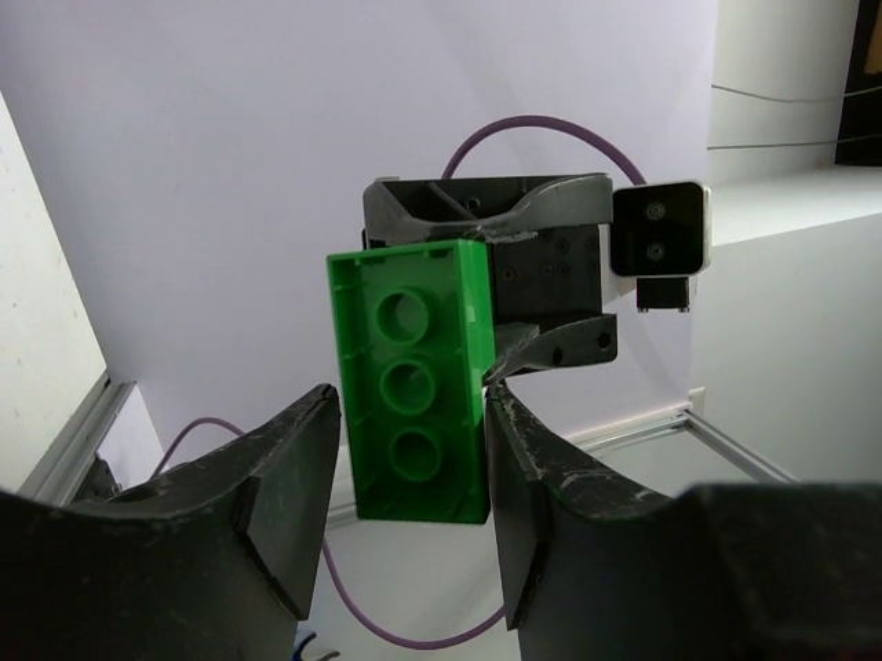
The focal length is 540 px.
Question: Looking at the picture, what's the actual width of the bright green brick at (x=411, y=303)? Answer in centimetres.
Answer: 3.3 centimetres

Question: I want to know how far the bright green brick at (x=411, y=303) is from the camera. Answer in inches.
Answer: 5.0 inches

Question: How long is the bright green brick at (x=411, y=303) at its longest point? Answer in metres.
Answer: 0.065 metres

